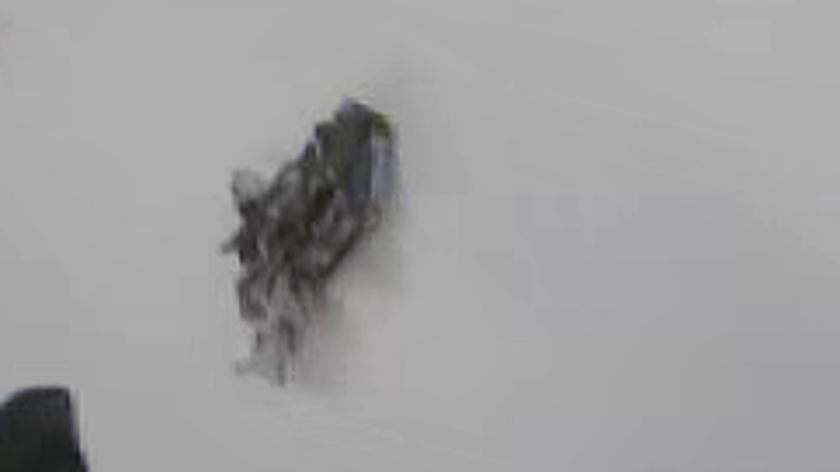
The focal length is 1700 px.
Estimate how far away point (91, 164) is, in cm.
34.4
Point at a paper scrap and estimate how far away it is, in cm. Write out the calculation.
Location: (310, 230)
Edge pixels: (239, 312), (370, 104)
Apparent size = sqrt((370 - 239)**2 + (312 - 104)**2) = 246 px
True size ~ 4.6 cm
Distance = focal length * true size / apparent size = 1700 * 4.6 / 246 = 31.8 cm
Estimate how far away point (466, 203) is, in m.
0.327
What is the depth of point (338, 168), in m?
0.322
